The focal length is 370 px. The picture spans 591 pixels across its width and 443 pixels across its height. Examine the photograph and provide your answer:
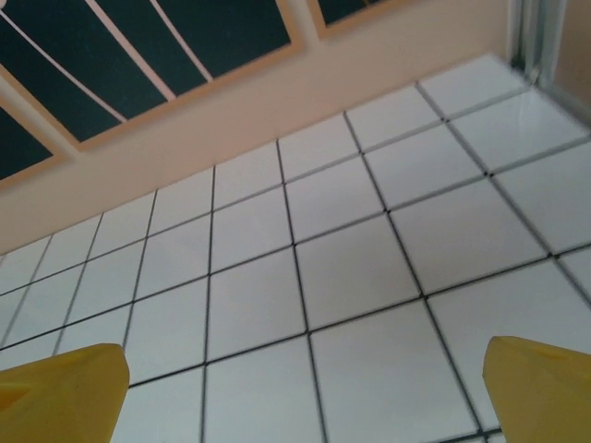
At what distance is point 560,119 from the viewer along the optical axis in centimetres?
35.3

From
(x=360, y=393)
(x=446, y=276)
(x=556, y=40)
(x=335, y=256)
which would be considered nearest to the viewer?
(x=360, y=393)

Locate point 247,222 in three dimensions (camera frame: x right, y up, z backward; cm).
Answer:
(-5.5, 0.3, -42.8)

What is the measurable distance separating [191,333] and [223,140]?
27.1cm

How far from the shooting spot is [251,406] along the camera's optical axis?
0.945ft

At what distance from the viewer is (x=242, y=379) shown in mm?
305

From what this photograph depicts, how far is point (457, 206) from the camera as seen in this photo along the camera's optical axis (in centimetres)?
33.4

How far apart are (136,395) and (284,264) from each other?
18.3 centimetres

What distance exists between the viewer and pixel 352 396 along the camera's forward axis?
10.42 inches

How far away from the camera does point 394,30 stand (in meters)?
0.433

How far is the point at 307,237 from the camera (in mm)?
378

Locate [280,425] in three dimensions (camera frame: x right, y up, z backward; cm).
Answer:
(-1.1, -15.0, -27.0)

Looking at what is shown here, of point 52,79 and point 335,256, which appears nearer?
point 335,256

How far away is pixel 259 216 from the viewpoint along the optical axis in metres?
0.427

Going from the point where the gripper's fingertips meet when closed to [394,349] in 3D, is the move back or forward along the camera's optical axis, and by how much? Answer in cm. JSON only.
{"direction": "forward", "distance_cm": 18.2}

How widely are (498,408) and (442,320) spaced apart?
0.648 feet

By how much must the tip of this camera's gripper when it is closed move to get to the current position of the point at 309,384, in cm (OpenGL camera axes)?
(0.9, -8.9, -18.9)

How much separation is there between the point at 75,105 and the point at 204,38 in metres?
0.185

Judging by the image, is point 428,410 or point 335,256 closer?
point 428,410

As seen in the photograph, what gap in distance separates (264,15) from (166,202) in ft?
0.908

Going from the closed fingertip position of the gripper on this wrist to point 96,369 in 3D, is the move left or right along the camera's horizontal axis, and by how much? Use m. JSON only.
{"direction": "left", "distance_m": 0.047}

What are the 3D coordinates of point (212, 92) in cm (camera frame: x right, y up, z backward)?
(-10.4, 16.7, -45.9)

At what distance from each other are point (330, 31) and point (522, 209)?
28.6 centimetres

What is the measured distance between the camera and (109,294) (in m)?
0.440

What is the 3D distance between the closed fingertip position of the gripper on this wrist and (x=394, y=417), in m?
0.192

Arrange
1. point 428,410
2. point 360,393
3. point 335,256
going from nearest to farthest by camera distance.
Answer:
point 428,410 < point 360,393 < point 335,256

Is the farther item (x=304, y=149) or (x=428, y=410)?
(x=304, y=149)
